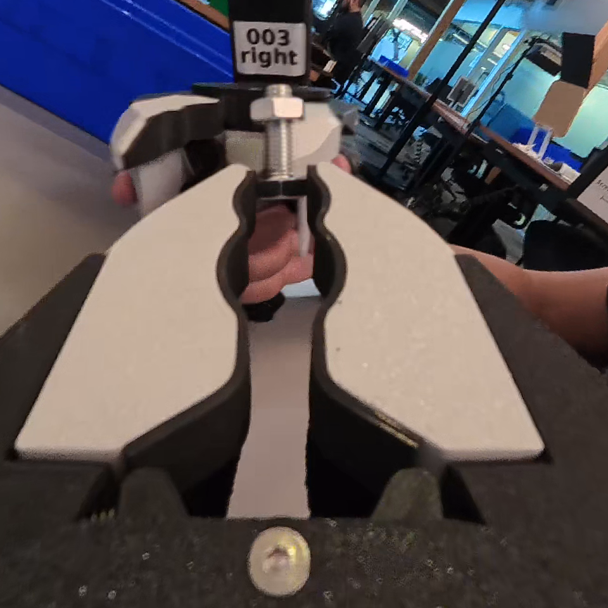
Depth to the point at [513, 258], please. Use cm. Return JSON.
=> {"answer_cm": 376.9}
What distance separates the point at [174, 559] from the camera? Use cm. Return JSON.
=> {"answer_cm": 5.4}
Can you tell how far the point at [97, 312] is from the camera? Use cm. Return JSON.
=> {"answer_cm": 8.2}
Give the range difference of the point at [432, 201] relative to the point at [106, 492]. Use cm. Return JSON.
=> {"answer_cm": 367.4}
